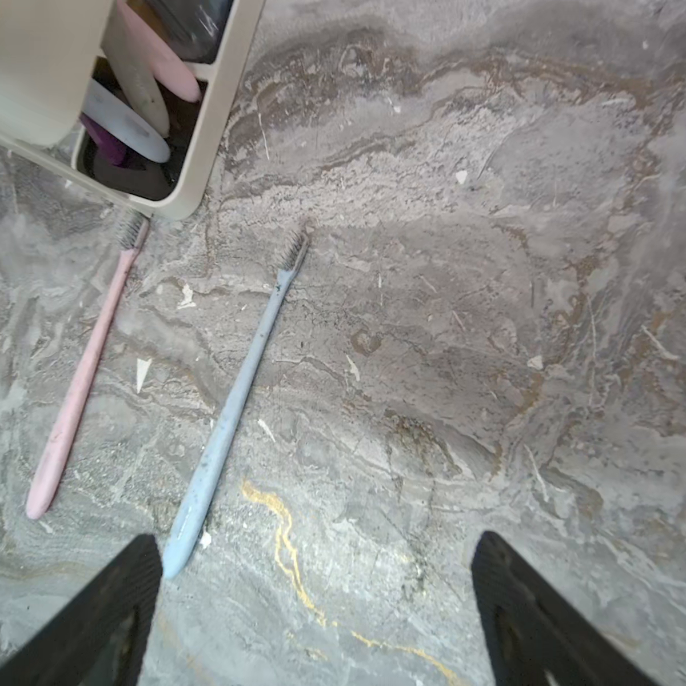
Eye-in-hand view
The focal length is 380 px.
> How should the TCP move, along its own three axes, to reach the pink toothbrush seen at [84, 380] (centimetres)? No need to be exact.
14 cm to the left, then 4 cm down, then 13 cm forward
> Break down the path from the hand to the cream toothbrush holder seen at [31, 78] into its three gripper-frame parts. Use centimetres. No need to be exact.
10 cm to the left, then 10 cm up, then 9 cm forward
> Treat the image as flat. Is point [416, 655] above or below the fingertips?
below
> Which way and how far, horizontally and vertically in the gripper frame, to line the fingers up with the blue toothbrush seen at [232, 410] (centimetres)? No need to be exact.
5 cm to the left, then 3 cm down
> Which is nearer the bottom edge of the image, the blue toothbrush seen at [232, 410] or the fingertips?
the fingertips
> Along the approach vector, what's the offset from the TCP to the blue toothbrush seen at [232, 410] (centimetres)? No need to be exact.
10 cm
